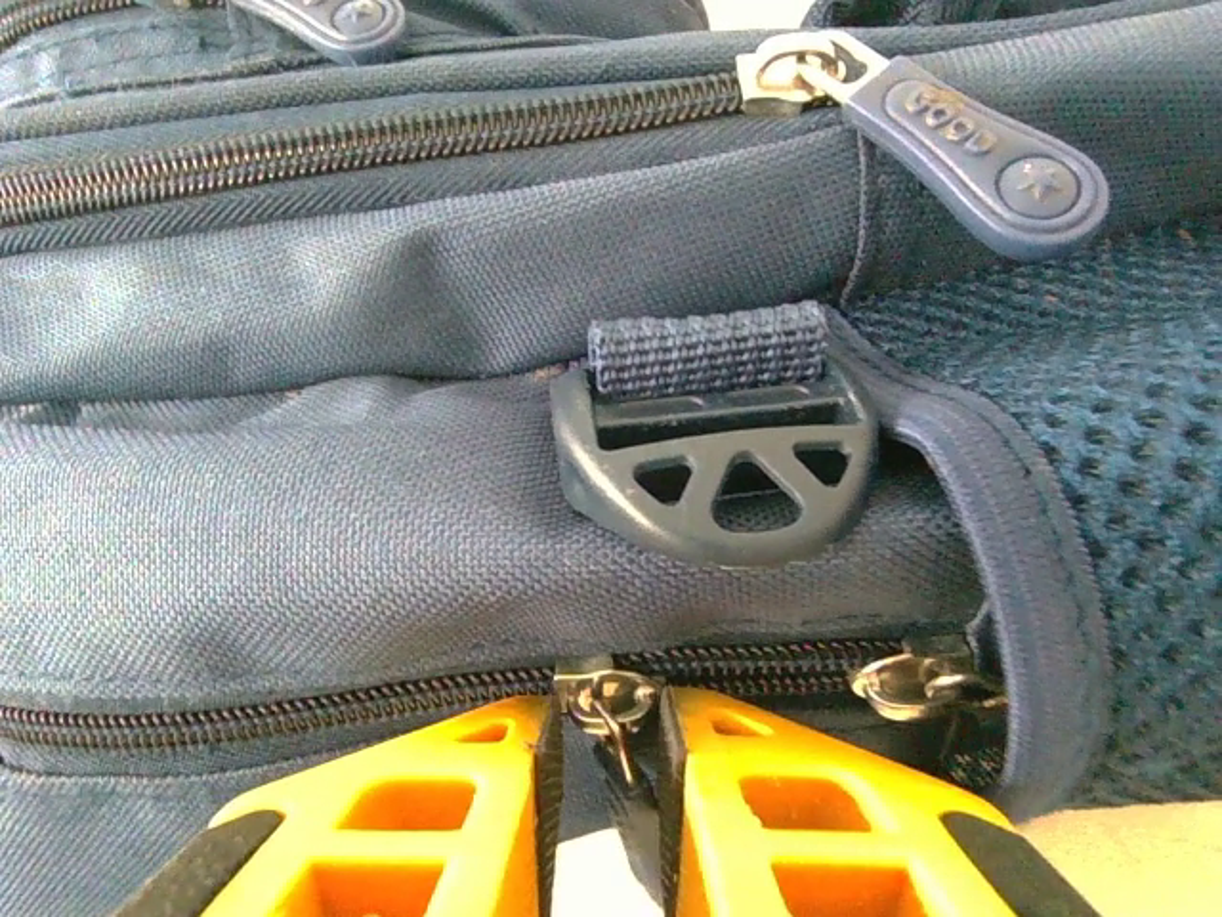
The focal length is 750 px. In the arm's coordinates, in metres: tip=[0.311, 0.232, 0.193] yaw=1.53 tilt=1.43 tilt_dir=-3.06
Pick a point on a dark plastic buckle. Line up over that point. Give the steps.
Dark plastic buckle: pixel (716, 470)
Spot straight below the gripper: (622, 740)
Offset right in the picture ~ 0.032 m
Offset up in the picture ~ 0.005 m
Picture right, in the arm's axes = (cos(yaw), sin(yaw)) = (cos(1.53), sin(1.53)) = (0.041, 0.999)
Picture up, in the arm's axes = (-sin(yaw), cos(yaw)) = (-0.999, 0.041)
Move = offset right * picture right + offset up * picture up = 0.032 * (0.041, 0.999) + 0.005 * (-0.999, 0.041) = (-0.004, 0.032) m
Target = tip + move = (0.311, 0.232) + (-0.004, 0.032) = (0.307, 0.264) m
Distance to move = sqrt((-0.004)**2 + 0.032**2) = 0.032 m
Lined up already (within 0.02 m)? 0.032 >= 0.02, so no
